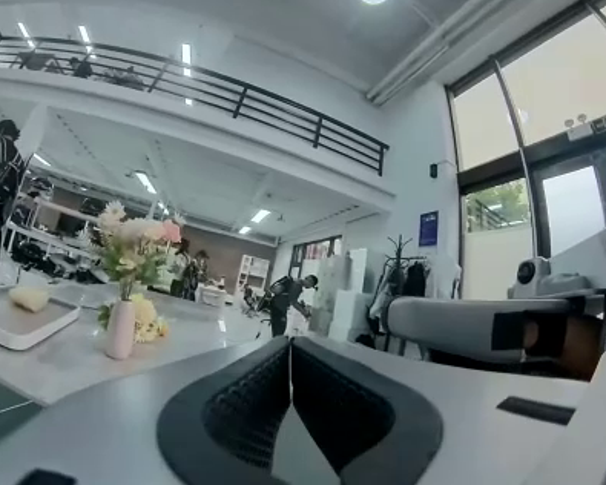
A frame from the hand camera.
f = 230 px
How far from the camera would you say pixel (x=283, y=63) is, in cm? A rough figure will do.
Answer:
Measured from the camera, pixel (x=283, y=63) is 320cm away.
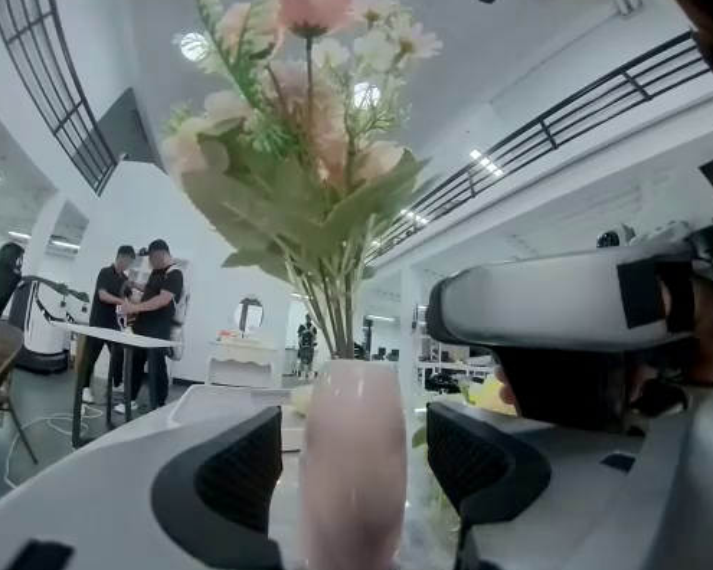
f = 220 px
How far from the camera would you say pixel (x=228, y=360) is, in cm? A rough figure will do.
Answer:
Measured from the camera, pixel (x=228, y=360) is 268cm away.
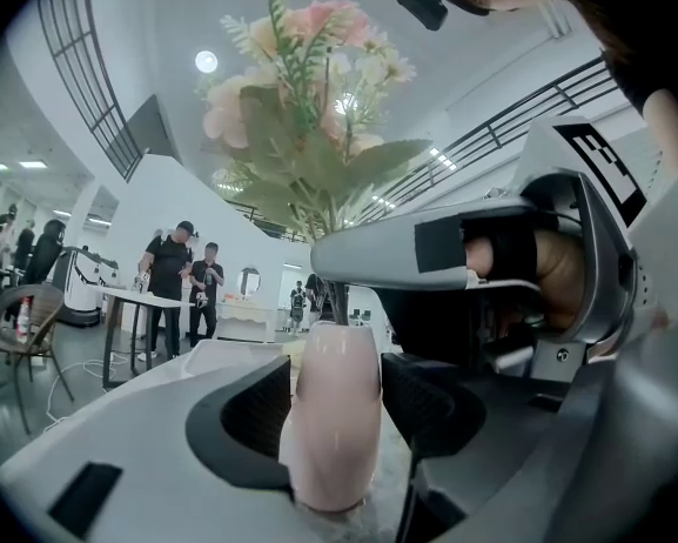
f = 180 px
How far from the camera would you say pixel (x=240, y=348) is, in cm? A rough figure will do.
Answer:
Measured from the camera, pixel (x=240, y=348) is 34cm away.
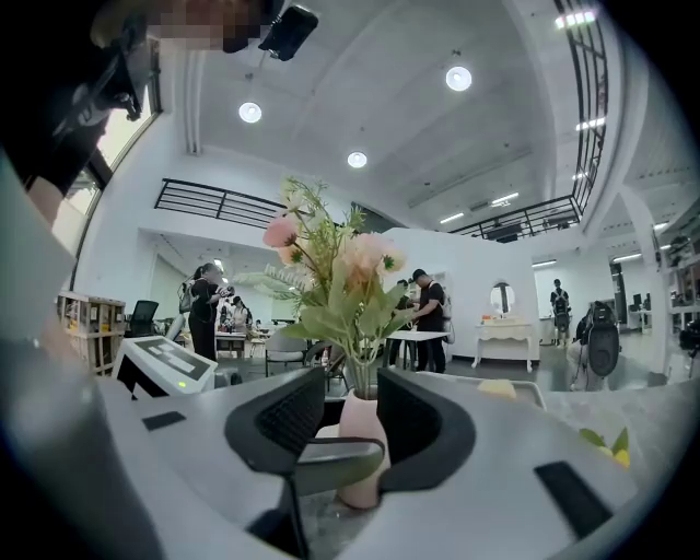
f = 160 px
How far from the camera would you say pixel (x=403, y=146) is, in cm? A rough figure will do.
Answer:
Measured from the camera, pixel (x=403, y=146) is 380cm away.
